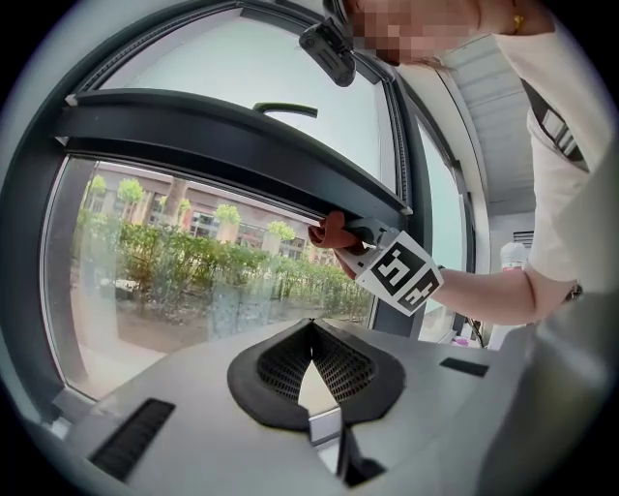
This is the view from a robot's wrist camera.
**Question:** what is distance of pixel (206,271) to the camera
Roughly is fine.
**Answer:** Somewhere near 23 cm.

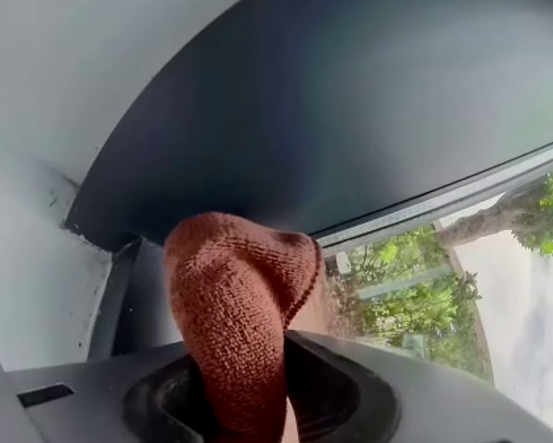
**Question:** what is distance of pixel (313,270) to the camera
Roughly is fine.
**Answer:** Somewhere near 10 cm.

